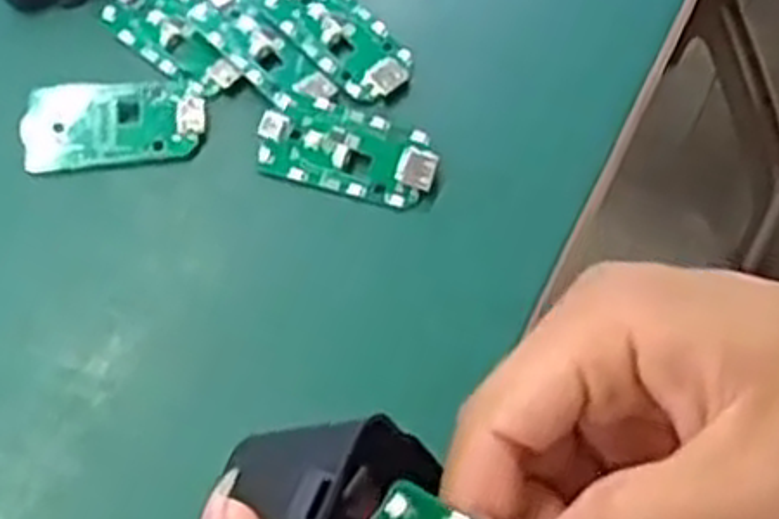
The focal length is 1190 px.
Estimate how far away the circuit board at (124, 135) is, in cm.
42.9
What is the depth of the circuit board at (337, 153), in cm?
42.7
